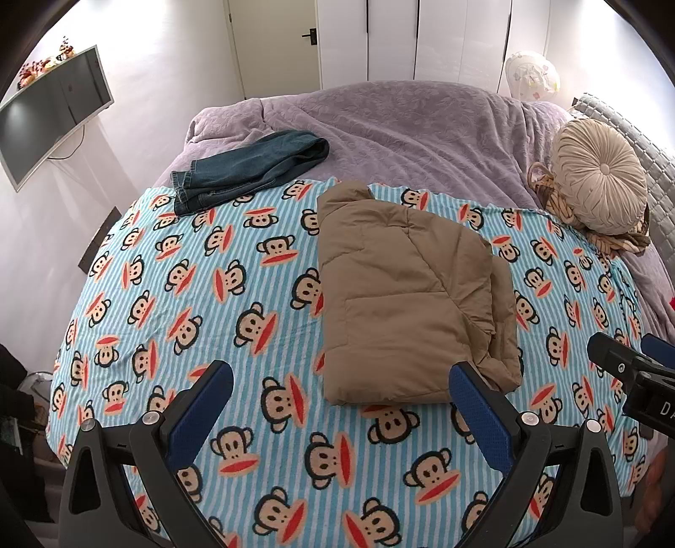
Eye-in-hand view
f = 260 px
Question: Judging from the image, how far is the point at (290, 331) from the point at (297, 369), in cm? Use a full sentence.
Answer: The segment joining the point at (290, 331) and the point at (297, 369) has a length of 6.3 cm.

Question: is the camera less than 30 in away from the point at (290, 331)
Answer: yes

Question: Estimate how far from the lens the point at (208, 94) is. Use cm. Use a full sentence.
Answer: The point at (208, 94) has a depth from the camera of 159.4 cm.

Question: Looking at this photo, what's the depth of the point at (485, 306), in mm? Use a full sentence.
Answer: From the lens, the point at (485, 306) is about 318 mm away.

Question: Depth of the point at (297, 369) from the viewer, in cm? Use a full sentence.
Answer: The distance between the lens and the point at (297, 369) is 37.2 cm.

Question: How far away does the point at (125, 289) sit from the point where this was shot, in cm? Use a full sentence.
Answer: The camera is separated from the point at (125, 289) by 43.8 cm.

